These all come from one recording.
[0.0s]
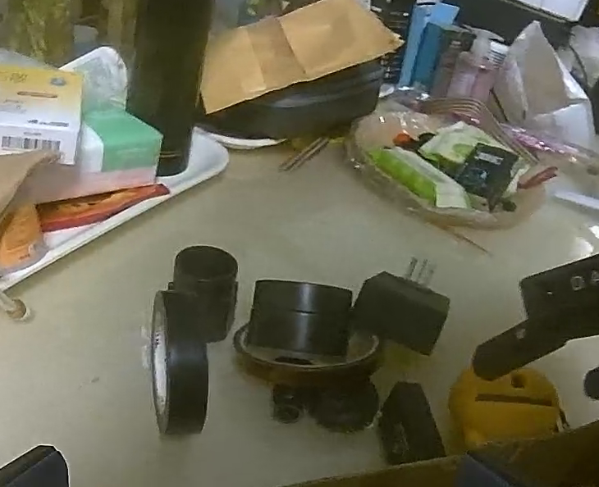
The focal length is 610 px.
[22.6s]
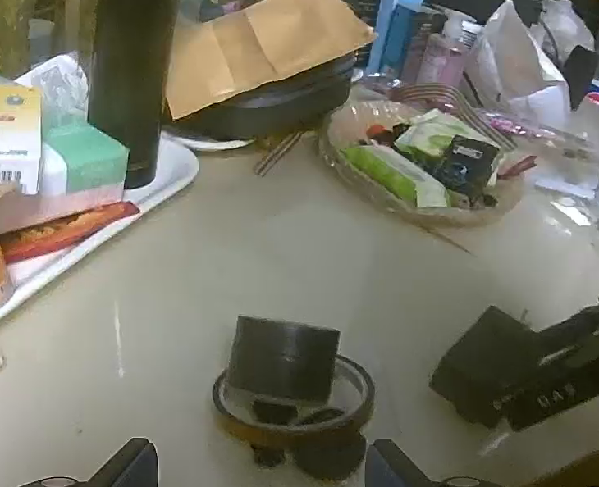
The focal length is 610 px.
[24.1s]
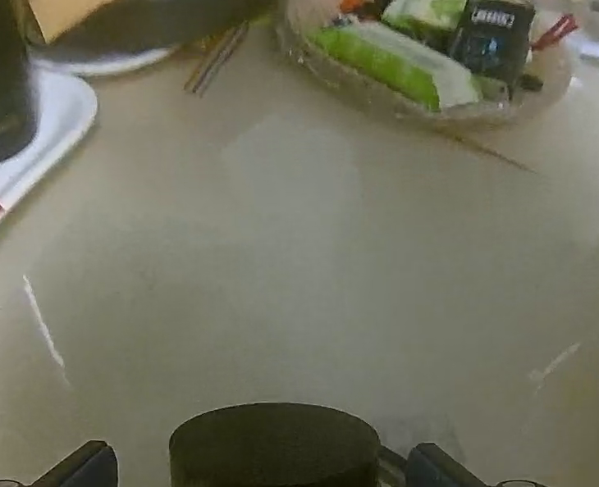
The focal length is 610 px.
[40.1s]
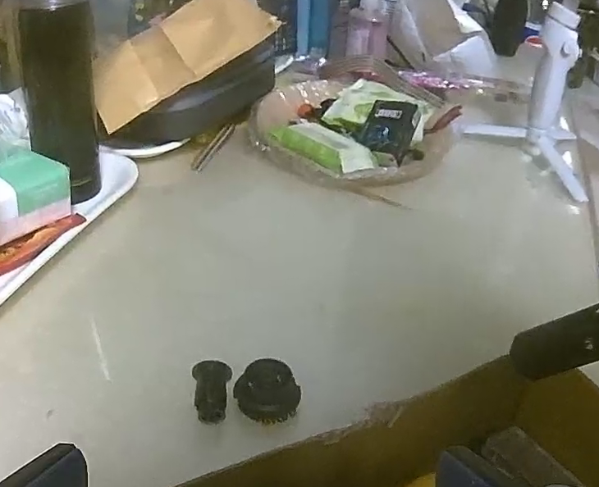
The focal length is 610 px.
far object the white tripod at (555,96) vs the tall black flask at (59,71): The white tripod
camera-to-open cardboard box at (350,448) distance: 274mm
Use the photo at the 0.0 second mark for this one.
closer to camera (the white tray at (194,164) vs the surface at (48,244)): The surface at (48,244)
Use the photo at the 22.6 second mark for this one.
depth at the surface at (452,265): 522mm
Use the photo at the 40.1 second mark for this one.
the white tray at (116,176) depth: 582mm
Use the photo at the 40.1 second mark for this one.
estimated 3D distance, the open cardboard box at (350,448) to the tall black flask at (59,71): 398mm
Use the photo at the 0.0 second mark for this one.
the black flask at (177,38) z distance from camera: 485mm
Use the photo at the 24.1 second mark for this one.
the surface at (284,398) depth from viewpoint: 226mm
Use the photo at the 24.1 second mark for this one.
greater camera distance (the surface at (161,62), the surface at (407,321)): The surface at (161,62)
